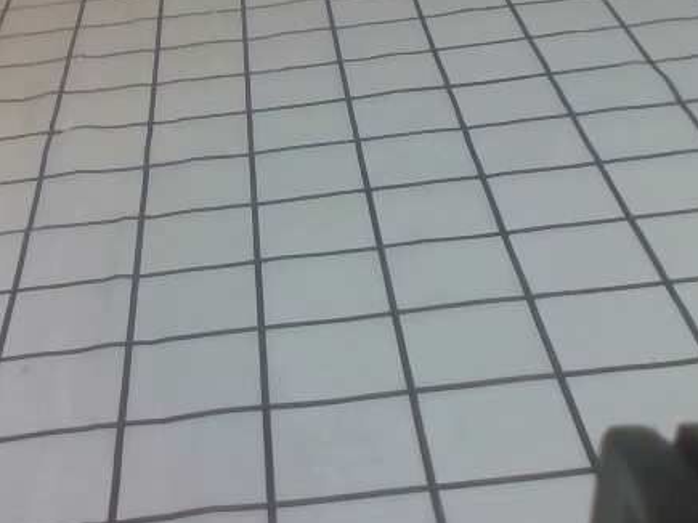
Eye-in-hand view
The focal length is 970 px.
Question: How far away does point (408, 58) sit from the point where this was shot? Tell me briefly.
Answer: 48.7 centimetres from the camera.

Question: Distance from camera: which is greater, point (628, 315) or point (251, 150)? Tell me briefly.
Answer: The more distant is point (251, 150).

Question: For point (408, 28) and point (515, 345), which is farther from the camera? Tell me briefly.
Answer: I'd go with point (408, 28).

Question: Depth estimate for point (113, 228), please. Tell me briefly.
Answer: 39.1 centimetres, roughly.

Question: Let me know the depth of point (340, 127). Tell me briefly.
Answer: Its depth is about 44.0 centimetres.

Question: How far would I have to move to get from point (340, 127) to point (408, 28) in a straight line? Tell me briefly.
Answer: About 10.2 centimetres, straight-line.

